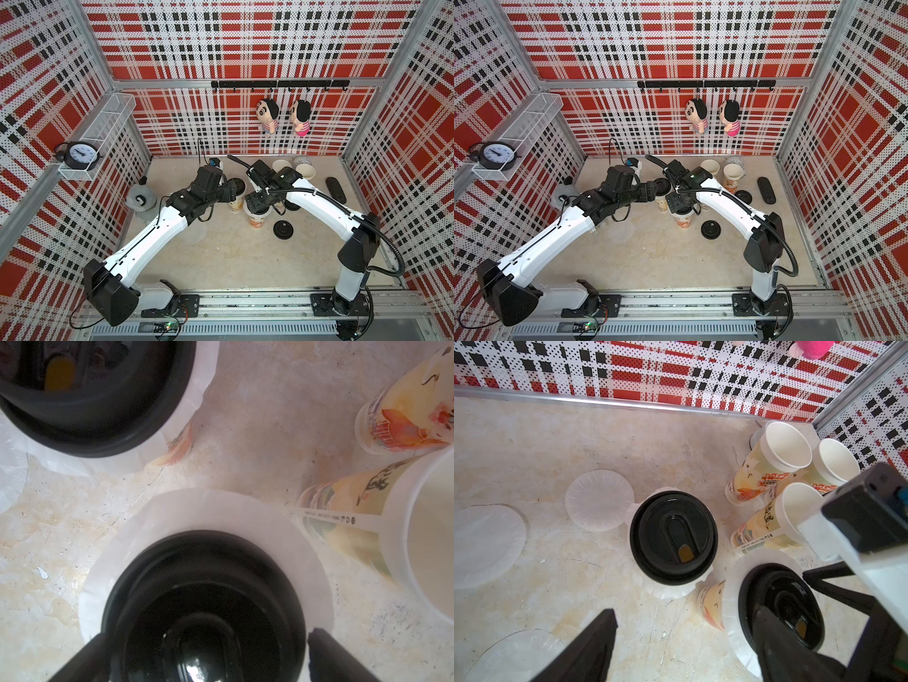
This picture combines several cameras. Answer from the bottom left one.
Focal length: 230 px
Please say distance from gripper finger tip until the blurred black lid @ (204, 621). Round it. Estimated at 2 cm.
